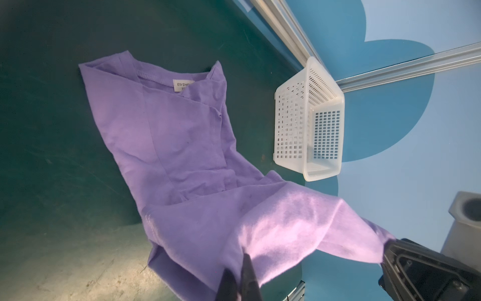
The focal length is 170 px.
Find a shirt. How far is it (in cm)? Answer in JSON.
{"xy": [166, 135], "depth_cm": 24.2}
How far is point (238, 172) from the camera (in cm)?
31.1
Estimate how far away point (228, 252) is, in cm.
10.1
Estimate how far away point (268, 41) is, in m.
0.42
